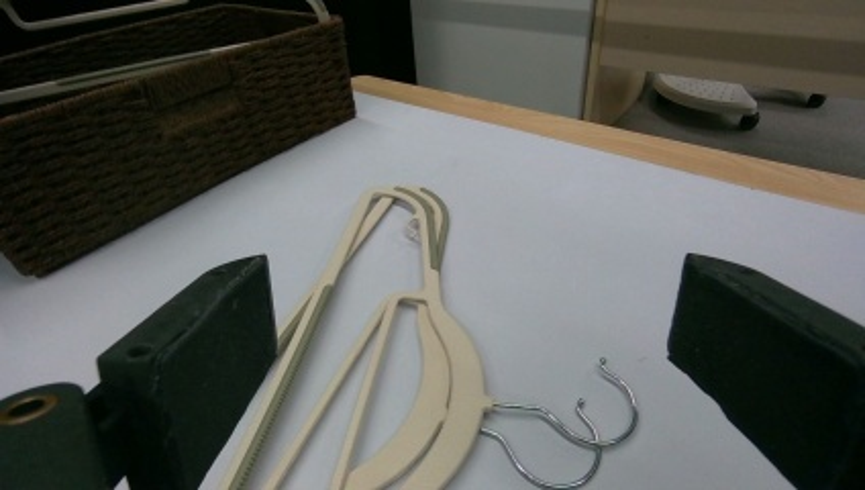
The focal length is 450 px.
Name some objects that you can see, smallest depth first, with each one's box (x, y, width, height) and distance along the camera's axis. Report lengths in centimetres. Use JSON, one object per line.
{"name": "beige clothes hanger", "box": [265, 188, 372, 302], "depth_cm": 23.1}
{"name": "brown wicker basket", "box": [0, 6, 355, 270], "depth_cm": 36.8}

